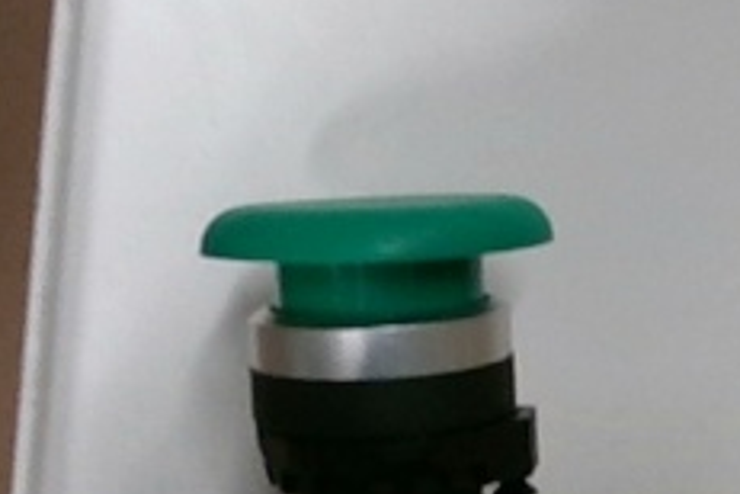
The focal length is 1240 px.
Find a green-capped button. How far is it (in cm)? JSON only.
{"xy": [360, 258], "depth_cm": 12.6}
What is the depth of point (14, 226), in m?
0.242
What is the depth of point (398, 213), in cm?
12.8
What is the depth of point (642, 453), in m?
0.187
